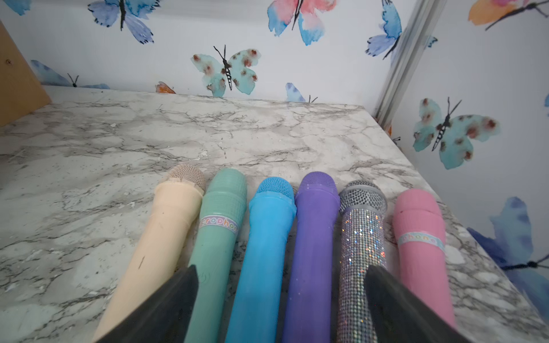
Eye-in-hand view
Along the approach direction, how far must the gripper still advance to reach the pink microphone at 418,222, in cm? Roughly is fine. 9 cm or so.
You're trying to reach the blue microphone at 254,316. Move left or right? I'm going with left.
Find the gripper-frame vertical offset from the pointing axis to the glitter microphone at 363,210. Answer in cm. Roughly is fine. You'd move 3 cm down.
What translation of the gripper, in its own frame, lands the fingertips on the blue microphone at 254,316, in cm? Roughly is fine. In the end effector's own frame, reaching the blue microphone at 254,316 takes a move of 1 cm to the left, 5 cm down and 1 cm forward.
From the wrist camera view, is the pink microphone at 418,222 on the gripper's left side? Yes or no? No
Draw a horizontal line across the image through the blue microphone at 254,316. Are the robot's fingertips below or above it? The robot's fingertips appear above the blue microphone at 254,316 in the image.
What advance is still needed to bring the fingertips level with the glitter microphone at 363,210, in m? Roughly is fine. Estimated 0.09 m.
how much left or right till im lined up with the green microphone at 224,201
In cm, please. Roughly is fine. Best guess: 5 cm to the left.
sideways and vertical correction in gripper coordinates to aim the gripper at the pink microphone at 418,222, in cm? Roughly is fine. Move 14 cm to the right and 4 cm down.
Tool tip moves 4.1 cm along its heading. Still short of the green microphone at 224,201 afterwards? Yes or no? Yes
